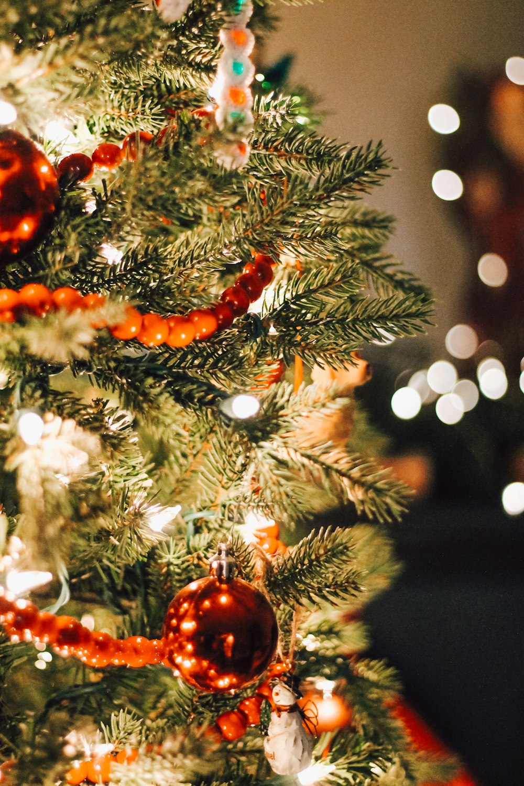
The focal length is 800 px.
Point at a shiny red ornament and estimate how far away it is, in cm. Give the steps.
Pixel: (219, 630)
Endpoints: (218, 691), (221, 544)
Size in the image = sqrt((221 - 218)^2 + (691 - 544)^2) = 147 px
True size ≈ 7.7 cm
Depth = focal length * true size / size in the image = 800 * 7.7 / 147 = 41.9 cm
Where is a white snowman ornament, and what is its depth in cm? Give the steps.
Pixel: (287, 730)
Endpoints: (284, 674), (290, 774)
Size in the image = sqrt((290 - 284)^2 + (774 - 674)^2) = 100 px
True size ≈ 5.8 cm
Depth = focal length * true size / size in the image = 800 * 5.8 / 100 = 46.4 cm
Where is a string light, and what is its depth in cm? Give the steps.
Pixel: (26, 580)
Endpoints: (6, 584), (52, 576)
Size in the image = sqrt((52 - 6)^2 + (584 - 576)^2) = 47 px
True size ≈ 2.4 cm
Depth = focal length * true size / size in the image = 800 * 2.4 / 47 = 40.9 cm
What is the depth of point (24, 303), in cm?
36.7
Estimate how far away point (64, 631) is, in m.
0.426
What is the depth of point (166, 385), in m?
0.400
